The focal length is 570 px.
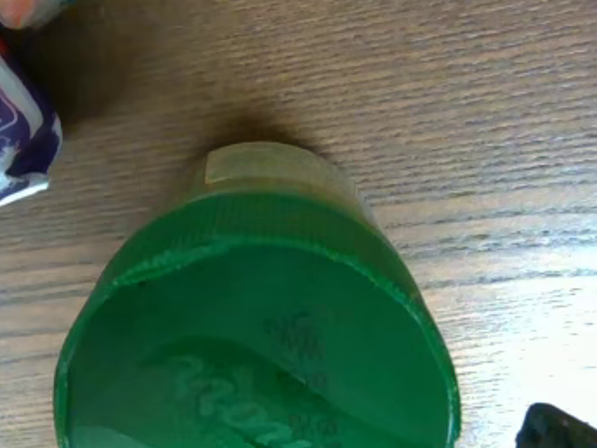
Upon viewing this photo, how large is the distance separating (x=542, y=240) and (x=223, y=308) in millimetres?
117

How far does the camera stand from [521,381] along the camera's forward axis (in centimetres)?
18.7

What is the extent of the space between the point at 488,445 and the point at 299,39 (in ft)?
0.472

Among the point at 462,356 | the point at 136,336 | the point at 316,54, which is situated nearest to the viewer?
the point at 136,336

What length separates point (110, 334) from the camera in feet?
0.294

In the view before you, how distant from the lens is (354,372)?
93 mm

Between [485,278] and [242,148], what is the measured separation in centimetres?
8.4

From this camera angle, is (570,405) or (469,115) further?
(570,405)

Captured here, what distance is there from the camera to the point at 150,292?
0.292 ft

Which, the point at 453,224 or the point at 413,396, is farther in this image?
the point at 453,224

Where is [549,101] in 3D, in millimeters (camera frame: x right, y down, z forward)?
(68, -33, 161)

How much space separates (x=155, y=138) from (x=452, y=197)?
8.7 centimetres

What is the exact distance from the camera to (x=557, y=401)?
0.190 metres

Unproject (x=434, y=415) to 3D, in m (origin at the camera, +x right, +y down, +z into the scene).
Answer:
(0.022, 0.032, 0.095)

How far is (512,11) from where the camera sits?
6.05 inches

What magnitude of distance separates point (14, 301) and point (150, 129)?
7.2 centimetres

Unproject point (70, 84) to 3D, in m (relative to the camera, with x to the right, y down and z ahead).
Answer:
(-0.064, -0.039, 0.152)

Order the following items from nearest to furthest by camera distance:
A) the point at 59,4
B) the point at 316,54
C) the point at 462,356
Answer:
the point at 59,4 → the point at 316,54 → the point at 462,356

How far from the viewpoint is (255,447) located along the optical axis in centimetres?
9.4

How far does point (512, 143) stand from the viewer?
0.164m

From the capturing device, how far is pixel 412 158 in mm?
164

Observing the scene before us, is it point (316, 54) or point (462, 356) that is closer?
point (316, 54)

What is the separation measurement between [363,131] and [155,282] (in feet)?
0.294
